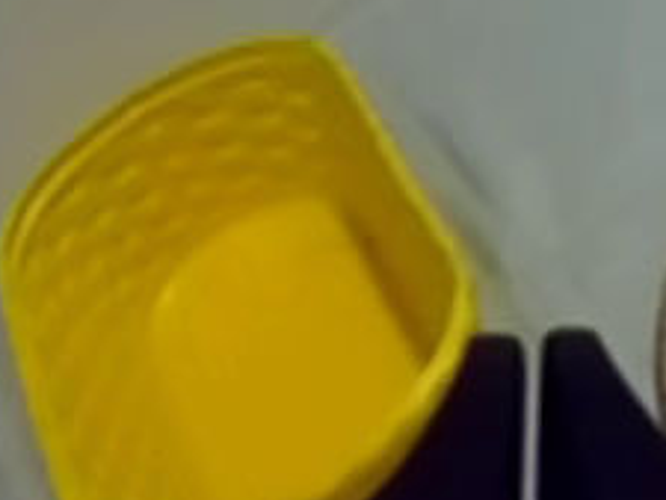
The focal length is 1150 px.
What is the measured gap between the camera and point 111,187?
22.68 inches

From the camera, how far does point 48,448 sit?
1.532ft

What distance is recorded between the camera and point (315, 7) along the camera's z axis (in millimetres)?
674

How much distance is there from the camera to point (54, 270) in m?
0.561

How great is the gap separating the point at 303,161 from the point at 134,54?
0.415 ft

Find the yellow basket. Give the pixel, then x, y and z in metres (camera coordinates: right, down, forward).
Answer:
(69, 315), at (-0.130, 0.033, 0.556)

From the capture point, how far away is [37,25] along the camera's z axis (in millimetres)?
606

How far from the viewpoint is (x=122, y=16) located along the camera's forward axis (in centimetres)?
62.3

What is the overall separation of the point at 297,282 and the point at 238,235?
0.048 meters

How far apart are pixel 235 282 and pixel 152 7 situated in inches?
6.31

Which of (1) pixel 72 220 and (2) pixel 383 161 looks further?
(1) pixel 72 220

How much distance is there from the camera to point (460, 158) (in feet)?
1.968

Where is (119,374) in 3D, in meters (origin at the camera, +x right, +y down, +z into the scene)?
(-0.108, 0.063, 0.573)

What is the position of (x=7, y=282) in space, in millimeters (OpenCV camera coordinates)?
(-153, 17, 525)

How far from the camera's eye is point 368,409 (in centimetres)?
54.6

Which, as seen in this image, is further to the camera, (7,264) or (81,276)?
(81,276)

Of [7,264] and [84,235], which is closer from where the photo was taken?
[7,264]

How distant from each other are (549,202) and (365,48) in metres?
0.162
